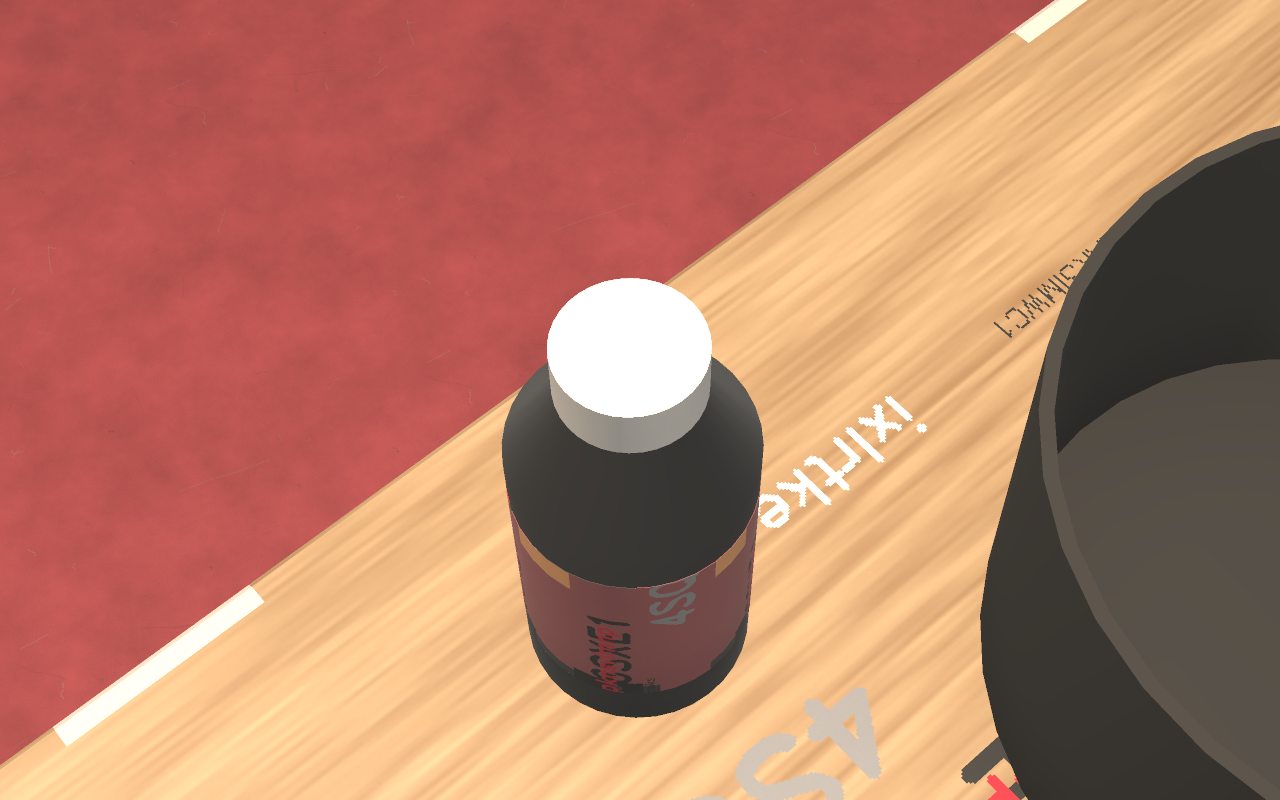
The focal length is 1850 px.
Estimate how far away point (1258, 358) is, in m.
0.465
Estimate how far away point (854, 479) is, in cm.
45.5
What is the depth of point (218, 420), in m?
1.340
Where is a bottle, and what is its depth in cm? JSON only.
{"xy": [634, 501], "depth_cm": 34.7}
